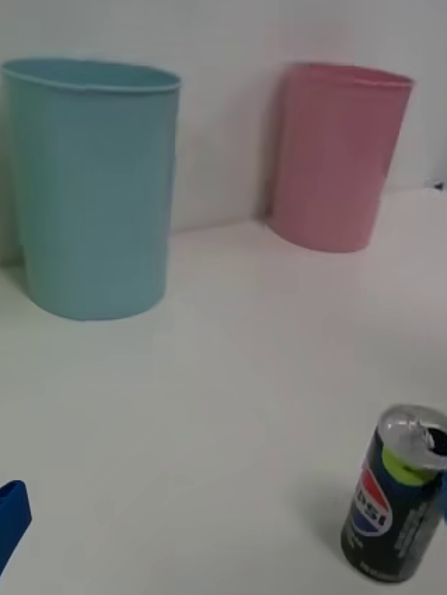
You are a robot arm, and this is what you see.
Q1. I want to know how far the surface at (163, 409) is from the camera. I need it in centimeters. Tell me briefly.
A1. Approximately 45.7cm.

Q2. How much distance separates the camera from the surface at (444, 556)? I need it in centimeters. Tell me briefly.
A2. Somewhere near 34.8cm.

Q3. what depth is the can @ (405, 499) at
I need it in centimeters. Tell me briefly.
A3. Roughly 29.1cm.

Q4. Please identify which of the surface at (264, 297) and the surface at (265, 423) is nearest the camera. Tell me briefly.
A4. Closer: the surface at (265, 423)

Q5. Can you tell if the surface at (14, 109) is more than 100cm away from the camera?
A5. No.

